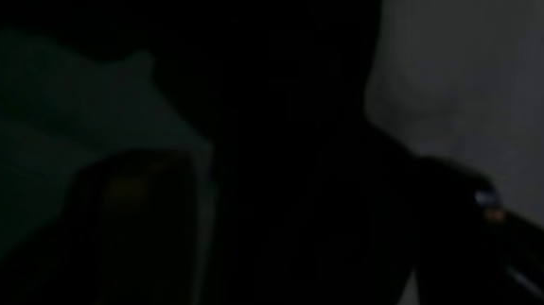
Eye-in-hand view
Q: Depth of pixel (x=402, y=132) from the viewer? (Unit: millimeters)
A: About 227mm.
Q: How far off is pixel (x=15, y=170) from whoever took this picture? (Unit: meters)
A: About 0.201m.
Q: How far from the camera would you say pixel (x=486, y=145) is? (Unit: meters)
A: About 0.230m.
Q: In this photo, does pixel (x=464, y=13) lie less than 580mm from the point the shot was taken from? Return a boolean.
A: True
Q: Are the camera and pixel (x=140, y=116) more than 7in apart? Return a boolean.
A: True
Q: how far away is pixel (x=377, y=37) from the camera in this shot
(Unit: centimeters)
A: About 24.1cm.
